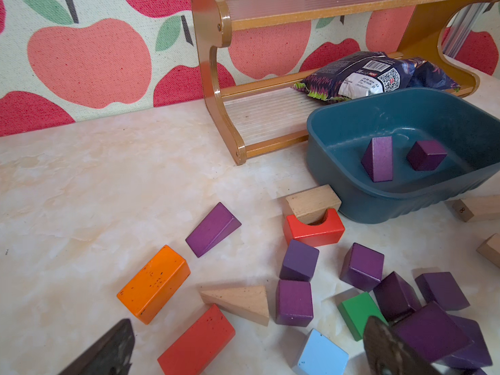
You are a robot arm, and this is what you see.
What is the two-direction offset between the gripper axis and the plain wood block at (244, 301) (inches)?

0.1 left, 3.0 down

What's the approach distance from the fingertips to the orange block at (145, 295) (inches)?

3.2

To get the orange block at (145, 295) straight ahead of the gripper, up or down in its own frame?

down

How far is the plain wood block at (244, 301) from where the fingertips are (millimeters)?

108

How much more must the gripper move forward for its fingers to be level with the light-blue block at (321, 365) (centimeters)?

3.6

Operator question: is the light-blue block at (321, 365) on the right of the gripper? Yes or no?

yes

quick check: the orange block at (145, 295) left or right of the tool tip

left

